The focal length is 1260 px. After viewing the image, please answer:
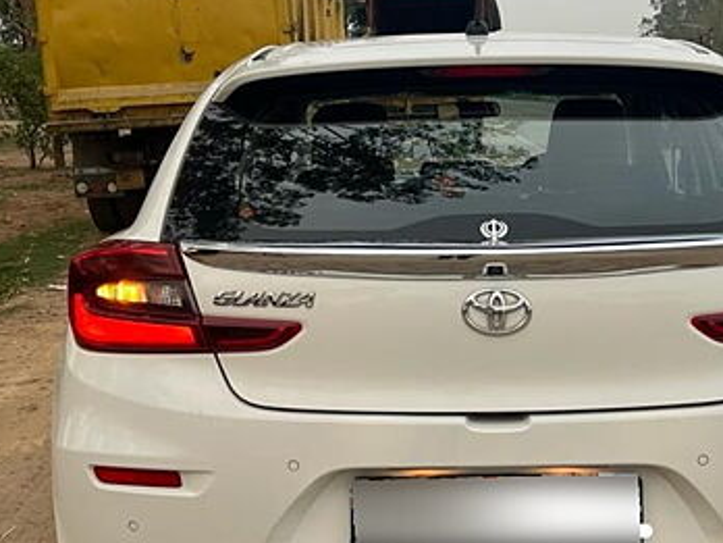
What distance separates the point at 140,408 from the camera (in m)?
2.53

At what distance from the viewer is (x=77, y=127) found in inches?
448

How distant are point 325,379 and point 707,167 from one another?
97 centimetres

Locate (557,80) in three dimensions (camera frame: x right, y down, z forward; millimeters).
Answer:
(449, -438, 2869)

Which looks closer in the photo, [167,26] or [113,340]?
[113,340]

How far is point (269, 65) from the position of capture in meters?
2.96

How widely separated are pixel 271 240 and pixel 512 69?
728 millimetres

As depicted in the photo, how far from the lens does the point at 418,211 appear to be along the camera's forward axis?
8.60ft

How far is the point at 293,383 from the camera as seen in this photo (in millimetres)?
2477

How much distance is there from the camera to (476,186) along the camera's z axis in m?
2.69

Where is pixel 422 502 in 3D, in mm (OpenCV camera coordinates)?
(119, 446, 2433)

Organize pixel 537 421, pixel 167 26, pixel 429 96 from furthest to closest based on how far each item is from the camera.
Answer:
pixel 167 26 → pixel 429 96 → pixel 537 421

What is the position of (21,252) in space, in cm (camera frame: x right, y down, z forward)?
(-308, -17, 1178)

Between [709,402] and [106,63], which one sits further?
[106,63]

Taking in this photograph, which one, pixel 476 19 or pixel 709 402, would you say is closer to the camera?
pixel 709 402

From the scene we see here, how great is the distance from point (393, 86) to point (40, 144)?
768 inches

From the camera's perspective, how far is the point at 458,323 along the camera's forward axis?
7.99 feet

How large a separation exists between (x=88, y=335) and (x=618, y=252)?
3.59ft

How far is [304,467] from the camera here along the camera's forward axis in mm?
2437

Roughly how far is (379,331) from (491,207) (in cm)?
38

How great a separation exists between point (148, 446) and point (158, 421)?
5 cm

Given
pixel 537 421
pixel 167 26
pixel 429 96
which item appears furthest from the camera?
pixel 167 26

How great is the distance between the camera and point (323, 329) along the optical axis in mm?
2464
